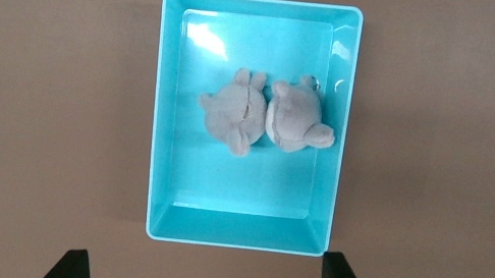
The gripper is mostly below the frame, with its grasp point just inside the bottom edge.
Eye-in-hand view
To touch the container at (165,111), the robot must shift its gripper 7.9 cm left, 4.8 cm up and 38.2 cm forward.
